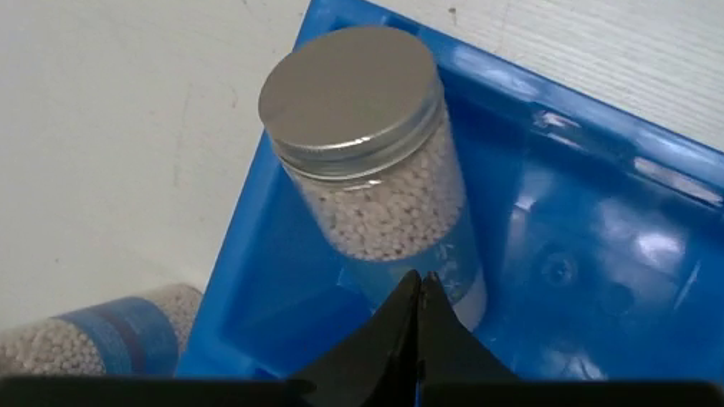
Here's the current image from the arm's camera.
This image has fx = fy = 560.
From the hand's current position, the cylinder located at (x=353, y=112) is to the left.
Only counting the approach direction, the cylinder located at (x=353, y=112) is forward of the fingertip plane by 4.8 cm.
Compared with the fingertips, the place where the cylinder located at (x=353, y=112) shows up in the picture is higher.
